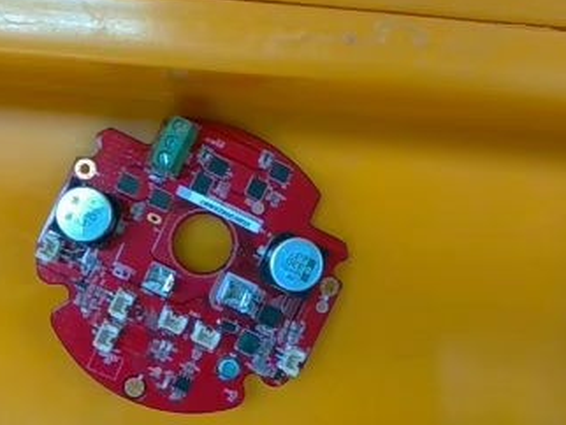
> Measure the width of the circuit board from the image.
roughly 9.0 cm
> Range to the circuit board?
roughly 21.4 cm
